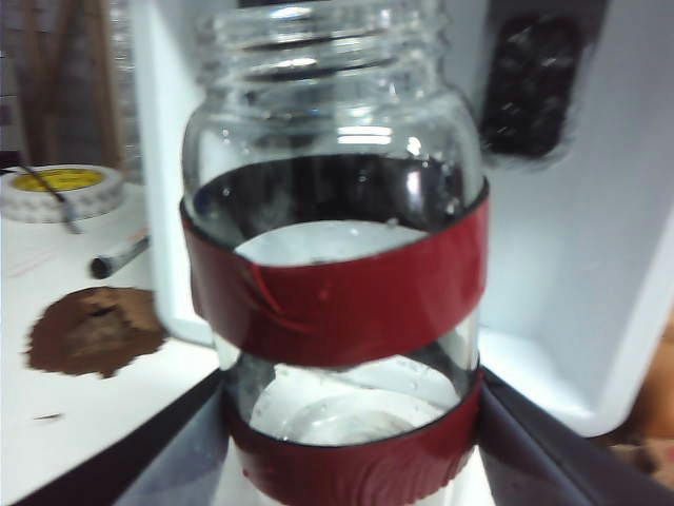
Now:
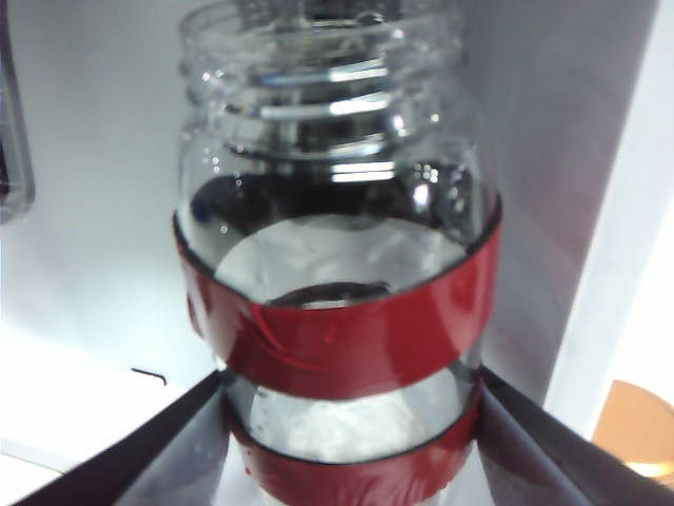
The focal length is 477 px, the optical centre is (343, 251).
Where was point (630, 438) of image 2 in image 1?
out of view
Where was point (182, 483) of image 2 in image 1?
on the gripper
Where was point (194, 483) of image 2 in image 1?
on the gripper
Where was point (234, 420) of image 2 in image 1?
on the gripper
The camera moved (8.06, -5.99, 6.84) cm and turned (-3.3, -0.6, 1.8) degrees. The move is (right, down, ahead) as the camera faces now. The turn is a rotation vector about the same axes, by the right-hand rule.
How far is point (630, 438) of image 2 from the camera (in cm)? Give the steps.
Match in image 1: out of view, so can't triangulate
Depth by eye ≈ 16.8 cm
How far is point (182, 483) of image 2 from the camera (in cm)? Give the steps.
Match in image 1: it moves with the camera, so can't triangulate
Depth by eye ≈ 8.2 cm
